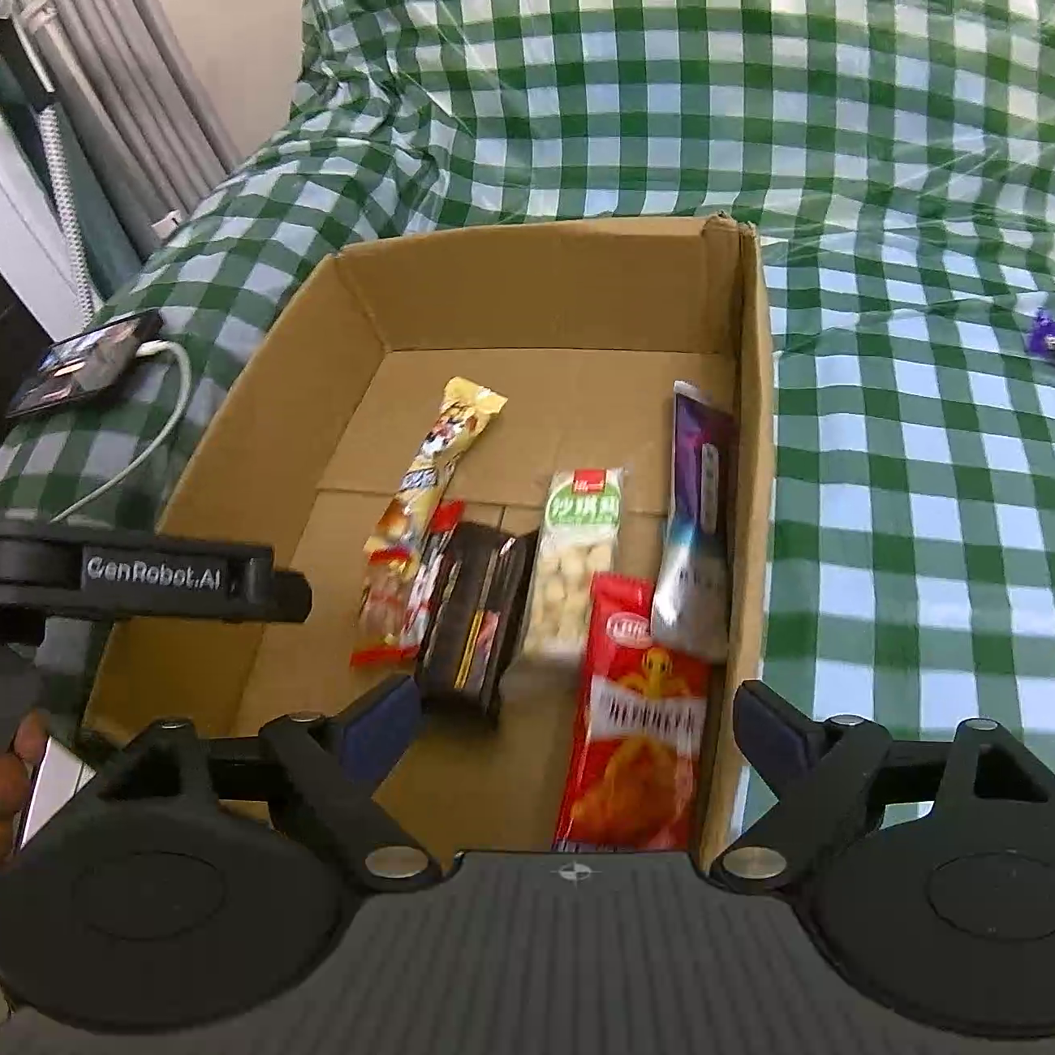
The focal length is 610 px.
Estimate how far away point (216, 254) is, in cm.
36.4
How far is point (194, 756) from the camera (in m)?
0.073
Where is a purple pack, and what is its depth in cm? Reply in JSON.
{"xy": [697, 520], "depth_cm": 28.5}
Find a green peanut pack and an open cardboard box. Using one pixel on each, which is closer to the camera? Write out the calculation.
Green peanut pack: at (575, 561), depth: about 28.5 cm
Open cardboard box: at (754, 455), depth: about 21.8 cm
Comparison: 21.8 < 28.5
Closer to the camera: open cardboard box
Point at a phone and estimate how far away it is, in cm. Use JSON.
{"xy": [84, 362], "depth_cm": 29.8}
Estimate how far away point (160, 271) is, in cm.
35.9
